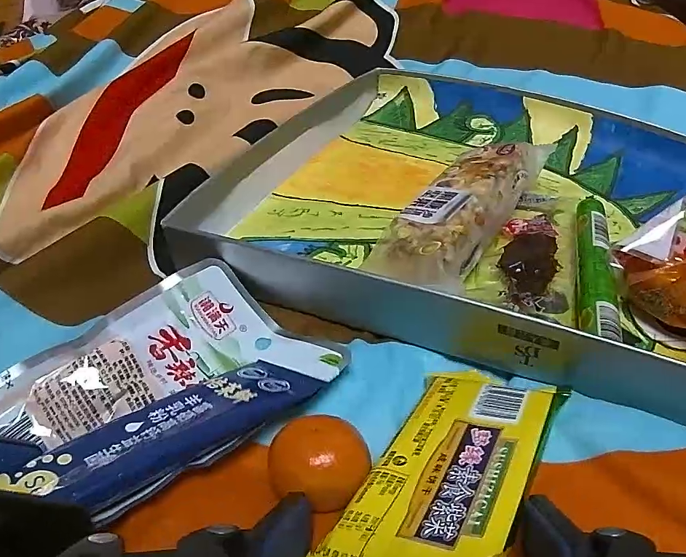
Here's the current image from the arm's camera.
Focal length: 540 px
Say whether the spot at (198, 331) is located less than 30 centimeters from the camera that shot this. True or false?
true
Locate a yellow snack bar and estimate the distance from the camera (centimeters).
(448, 488), 15 centimeters
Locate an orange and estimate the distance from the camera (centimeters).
(320, 463), 16 centimeters
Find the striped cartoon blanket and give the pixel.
(47, 168)
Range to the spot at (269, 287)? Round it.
By my estimate, the spot at (269, 287) is 25 centimeters from the camera.
